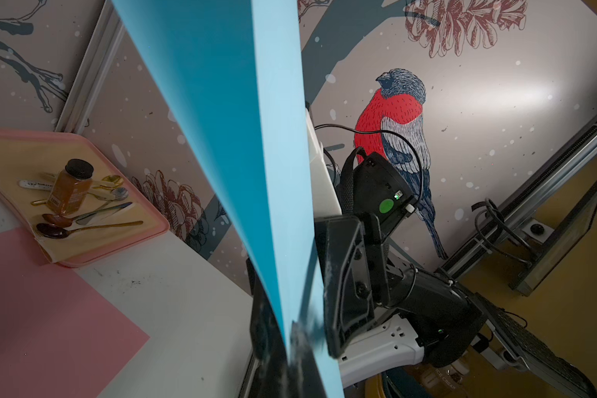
(1) What is the true 3D distance from the jar near 73,182 to the pale pink sheet near 27,343? Reply in plain English.
Solution: Roughly 10.3 in.
(2) what length is the jar near 73,182
Reply in plain English.
Solution: Roughly 4.4 in at its longest.
